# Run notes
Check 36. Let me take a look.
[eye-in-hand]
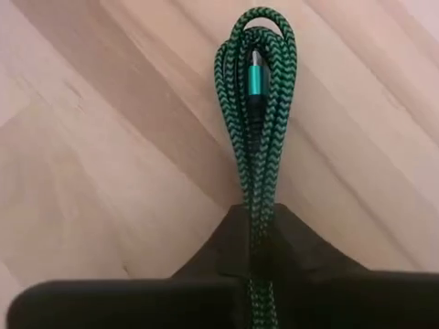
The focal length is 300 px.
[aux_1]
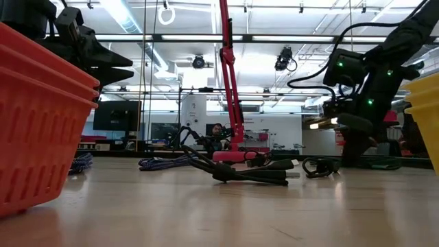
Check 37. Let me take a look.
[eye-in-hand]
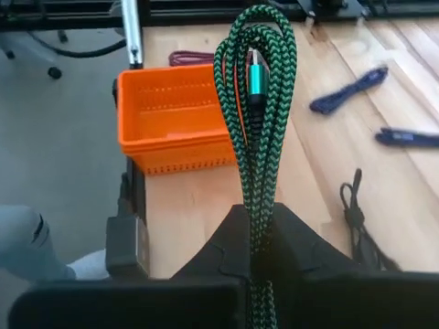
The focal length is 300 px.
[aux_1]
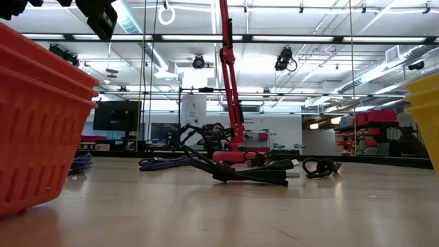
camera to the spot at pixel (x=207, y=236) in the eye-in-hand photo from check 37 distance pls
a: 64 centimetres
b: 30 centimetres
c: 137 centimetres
b
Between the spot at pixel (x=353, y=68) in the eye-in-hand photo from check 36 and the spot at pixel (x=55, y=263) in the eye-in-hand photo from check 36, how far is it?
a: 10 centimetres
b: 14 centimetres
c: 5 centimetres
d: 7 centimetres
b
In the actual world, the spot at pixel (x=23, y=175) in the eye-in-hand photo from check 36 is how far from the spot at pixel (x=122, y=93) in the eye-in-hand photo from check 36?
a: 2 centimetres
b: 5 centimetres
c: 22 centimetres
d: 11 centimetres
b
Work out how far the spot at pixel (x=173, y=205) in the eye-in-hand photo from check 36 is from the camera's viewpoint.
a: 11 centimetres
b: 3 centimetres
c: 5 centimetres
a
